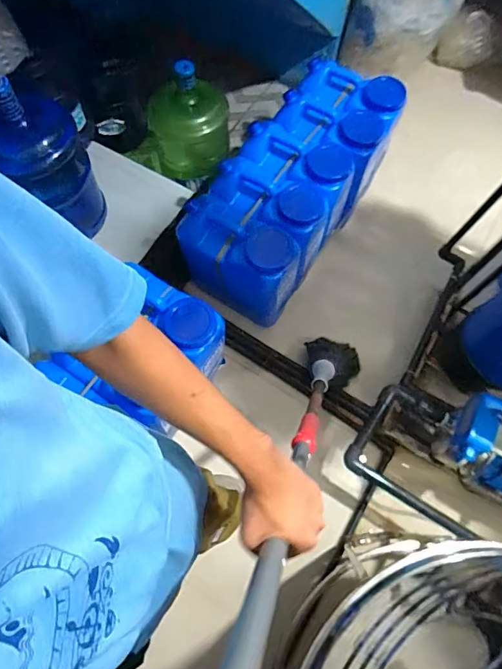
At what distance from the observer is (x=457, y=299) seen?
1380mm

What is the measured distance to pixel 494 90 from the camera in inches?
70.36

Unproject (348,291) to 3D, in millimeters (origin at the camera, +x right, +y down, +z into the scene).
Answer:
(337, -154, 1592)

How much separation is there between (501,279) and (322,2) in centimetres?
97.4

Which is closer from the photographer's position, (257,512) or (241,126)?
(257,512)

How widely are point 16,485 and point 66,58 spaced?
1.459 meters

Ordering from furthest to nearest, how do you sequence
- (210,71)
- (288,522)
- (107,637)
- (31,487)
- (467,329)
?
(210,71) → (467,329) → (288,522) → (107,637) → (31,487)

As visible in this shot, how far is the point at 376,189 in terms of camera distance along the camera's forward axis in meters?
2.241

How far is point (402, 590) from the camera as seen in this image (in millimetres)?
810

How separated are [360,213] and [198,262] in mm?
673

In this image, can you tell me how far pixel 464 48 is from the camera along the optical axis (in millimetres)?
1773

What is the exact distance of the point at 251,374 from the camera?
1403mm

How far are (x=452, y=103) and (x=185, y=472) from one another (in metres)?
1.996

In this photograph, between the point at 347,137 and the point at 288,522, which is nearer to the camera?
the point at 288,522

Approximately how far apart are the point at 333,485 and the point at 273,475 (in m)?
0.948

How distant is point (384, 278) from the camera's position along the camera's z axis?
5.071 feet

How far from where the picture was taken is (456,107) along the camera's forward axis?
1889mm

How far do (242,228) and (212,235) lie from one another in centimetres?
8.0

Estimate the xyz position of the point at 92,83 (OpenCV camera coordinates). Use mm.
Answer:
(-509, -803, 1379)

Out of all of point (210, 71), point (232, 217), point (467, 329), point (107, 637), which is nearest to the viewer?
point (107, 637)

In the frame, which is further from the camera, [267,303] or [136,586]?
[267,303]

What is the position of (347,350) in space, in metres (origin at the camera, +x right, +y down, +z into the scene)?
(0.292, 0.048, 1.393)

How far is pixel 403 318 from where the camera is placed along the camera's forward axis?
1.515m
